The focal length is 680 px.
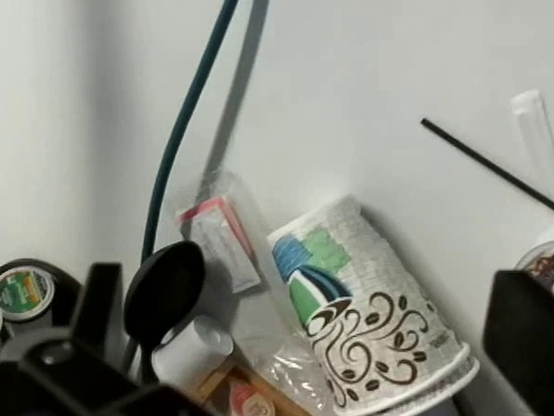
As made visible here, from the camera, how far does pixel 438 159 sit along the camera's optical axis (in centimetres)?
41.8

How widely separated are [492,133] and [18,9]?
0.35 metres

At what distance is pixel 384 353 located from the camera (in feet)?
1.26

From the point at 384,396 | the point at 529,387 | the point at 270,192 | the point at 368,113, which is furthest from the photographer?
the point at 270,192

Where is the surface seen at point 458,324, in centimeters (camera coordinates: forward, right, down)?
(44.4, 11.1, 7.3)

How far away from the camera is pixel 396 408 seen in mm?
385

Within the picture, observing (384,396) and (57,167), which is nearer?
(384,396)

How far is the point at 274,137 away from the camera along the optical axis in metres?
0.45

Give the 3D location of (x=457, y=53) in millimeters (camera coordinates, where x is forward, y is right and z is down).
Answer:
(398, 98, -86)

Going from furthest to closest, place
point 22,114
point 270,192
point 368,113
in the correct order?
point 22,114 > point 270,192 > point 368,113

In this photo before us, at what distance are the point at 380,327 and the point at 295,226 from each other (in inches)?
2.89

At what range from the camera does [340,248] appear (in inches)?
15.64

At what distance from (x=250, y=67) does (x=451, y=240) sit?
16.5cm

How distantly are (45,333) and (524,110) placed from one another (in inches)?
14.40

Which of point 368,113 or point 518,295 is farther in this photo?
point 368,113

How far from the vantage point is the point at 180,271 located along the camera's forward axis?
0.48 m

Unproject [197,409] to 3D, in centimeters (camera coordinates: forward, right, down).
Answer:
(9.3, -1.1, 2.8)

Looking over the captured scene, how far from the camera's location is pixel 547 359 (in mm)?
143

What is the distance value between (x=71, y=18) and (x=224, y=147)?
5.98 inches

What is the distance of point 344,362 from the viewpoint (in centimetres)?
39.2

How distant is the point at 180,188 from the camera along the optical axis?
49.2 cm

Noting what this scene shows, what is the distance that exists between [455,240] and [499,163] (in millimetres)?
53

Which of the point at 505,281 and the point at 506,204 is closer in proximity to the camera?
the point at 505,281
